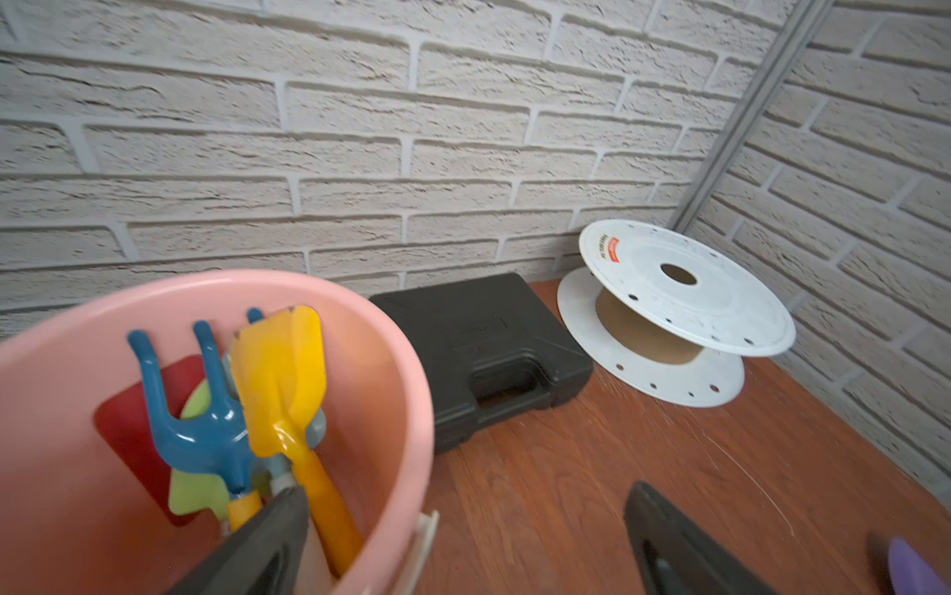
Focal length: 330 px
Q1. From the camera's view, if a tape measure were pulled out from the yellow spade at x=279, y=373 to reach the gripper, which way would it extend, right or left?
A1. right

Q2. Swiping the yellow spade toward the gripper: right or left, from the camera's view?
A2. right

